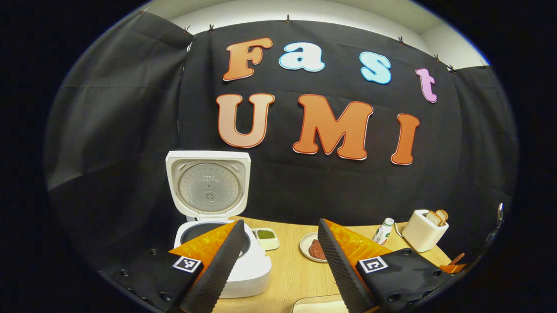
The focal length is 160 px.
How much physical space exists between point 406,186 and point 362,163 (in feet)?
1.01

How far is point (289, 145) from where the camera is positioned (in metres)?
0.73

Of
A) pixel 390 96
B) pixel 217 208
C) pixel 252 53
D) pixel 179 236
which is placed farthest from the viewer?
pixel 252 53

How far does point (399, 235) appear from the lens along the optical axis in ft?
1.73

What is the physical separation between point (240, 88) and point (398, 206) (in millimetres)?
1112

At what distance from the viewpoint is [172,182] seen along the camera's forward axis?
1.235 feet

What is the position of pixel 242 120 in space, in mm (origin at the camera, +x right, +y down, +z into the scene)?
(-183, -205, 777)

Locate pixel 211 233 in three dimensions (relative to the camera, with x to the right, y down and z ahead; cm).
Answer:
(-5.5, 7.2, 10.8)

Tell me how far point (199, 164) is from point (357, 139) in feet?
2.07

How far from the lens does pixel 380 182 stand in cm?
64.4

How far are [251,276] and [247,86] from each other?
0.86 m

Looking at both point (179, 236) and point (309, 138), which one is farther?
point (309, 138)

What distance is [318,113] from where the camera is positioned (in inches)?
26.35

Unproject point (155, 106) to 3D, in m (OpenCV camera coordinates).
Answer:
(-0.655, -0.303, 0.620)

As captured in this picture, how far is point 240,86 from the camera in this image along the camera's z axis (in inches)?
29.39

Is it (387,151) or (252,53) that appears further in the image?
(252,53)

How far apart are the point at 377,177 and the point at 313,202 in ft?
1.13

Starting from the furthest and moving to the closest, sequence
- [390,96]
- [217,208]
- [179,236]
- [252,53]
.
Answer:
1. [252,53]
2. [390,96]
3. [217,208]
4. [179,236]

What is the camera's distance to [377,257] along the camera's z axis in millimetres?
61

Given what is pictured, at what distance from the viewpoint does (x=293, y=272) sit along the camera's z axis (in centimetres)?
38.5

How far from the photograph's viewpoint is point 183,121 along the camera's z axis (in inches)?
32.51

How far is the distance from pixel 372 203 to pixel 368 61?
0.82 m

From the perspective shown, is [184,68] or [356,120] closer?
[356,120]
